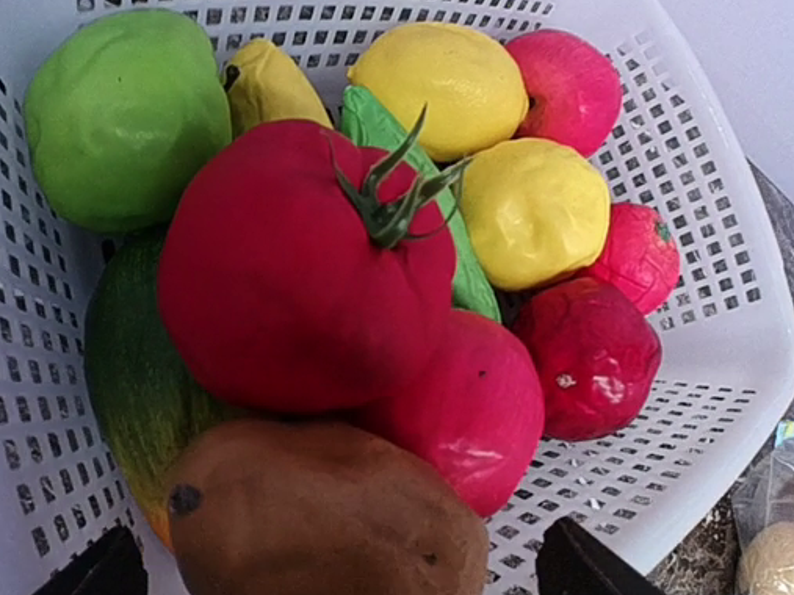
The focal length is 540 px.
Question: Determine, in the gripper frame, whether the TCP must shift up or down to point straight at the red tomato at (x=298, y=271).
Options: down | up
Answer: up

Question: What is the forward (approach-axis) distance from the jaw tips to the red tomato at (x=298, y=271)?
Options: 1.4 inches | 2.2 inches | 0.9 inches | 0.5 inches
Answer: 1.4 inches

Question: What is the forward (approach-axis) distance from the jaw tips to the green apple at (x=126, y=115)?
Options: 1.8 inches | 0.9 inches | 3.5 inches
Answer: 3.5 inches

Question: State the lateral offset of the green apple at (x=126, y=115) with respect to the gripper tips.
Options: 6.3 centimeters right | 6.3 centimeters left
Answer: 6.3 centimeters left

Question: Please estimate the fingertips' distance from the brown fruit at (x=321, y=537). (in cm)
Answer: 0.6 centimeters

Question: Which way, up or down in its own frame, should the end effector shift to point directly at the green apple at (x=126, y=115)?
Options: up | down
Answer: up

